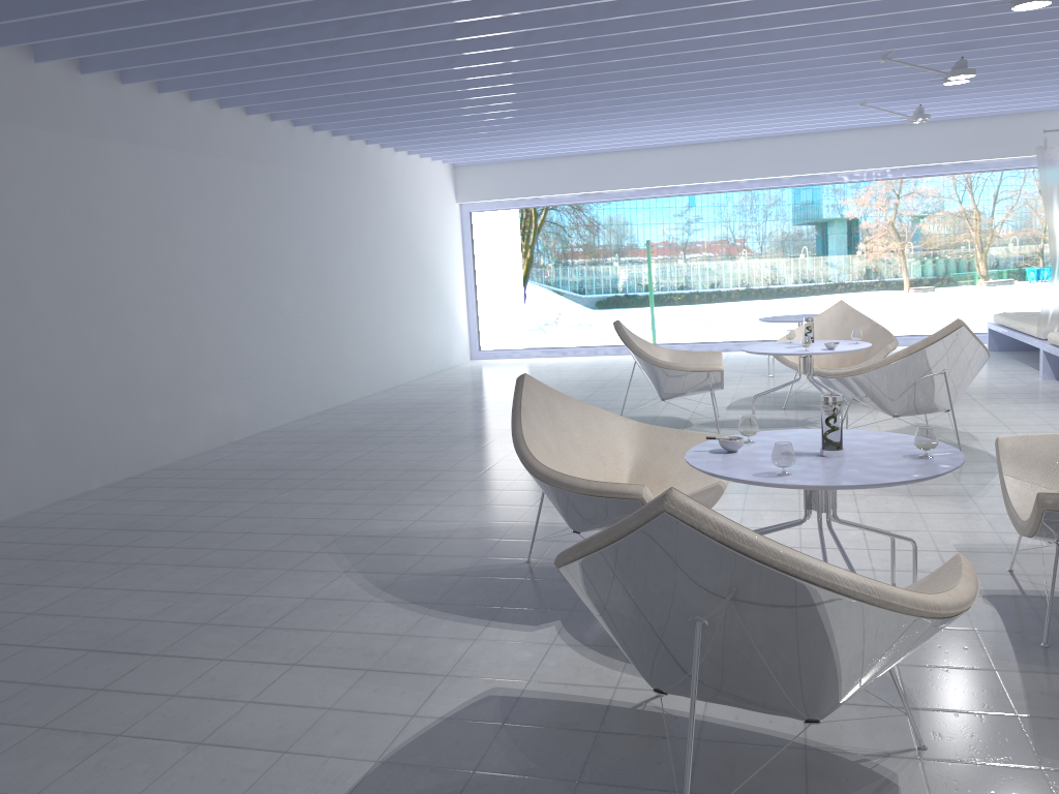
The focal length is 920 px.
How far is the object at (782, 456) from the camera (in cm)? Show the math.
Edges: (783, 441), (783, 475)
Real size: about 9.8 cm
Size in the image = 475 - 441 = 34 px
Distance = focal length * real size / size in the image = 920 * 9.8 / 34 = 265.2 cm
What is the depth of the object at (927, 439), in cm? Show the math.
Edges: (927, 424), (927, 457)
Real size: about 9.9 cm
Size in the image = 457 - 424 = 33 px
Distance = focal length * real size / size in the image = 920 * 9.9 / 33 = 276.0 cm
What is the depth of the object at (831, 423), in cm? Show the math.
Edges: (832, 395), (832, 452)
Real size: about 17.5 cm
Size in the image = 452 - 395 = 57 px
Distance = focal length * real size / size in the image = 920 * 17.5 / 57 = 282.5 cm
